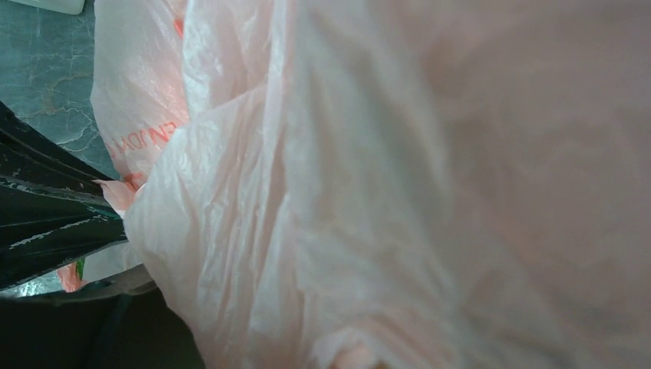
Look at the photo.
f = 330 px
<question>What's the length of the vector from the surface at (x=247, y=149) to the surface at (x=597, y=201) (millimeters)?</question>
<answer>Looks like 130 mm.</answer>
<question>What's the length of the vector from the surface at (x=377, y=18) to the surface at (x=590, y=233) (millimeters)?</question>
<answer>Looks like 112 mm.</answer>
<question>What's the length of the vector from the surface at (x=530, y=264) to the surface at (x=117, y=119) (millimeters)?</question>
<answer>Looks like 171 mm.</answer>
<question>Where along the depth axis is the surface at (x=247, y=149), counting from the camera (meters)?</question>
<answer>Maybe 0.107 m.</answer>
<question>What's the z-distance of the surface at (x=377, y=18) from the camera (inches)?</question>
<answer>Depth: 4.6 in.</answer>
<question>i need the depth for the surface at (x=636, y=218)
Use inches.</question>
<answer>About 4.8 in from the camera.</answer>
